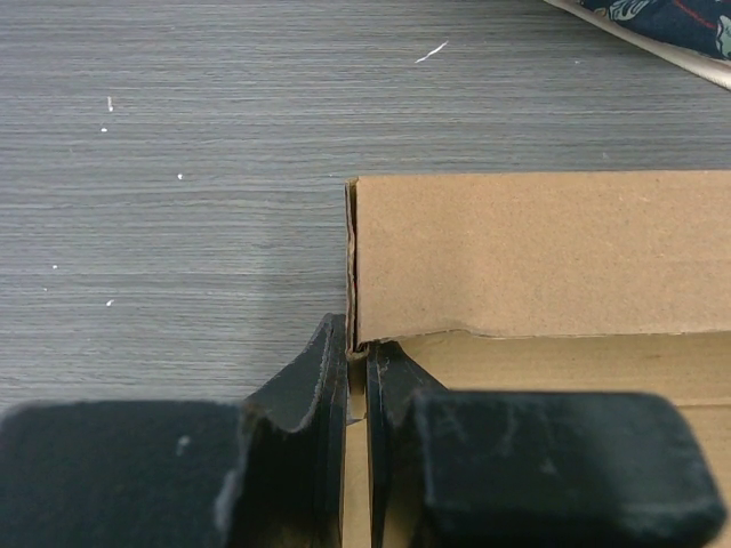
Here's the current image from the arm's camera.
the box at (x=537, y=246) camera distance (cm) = 11.2
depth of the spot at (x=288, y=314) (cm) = 20.6
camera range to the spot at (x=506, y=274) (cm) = 10.8
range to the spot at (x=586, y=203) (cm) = 11.7
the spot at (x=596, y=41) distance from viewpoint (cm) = 26.1
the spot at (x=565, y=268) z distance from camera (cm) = 10.9
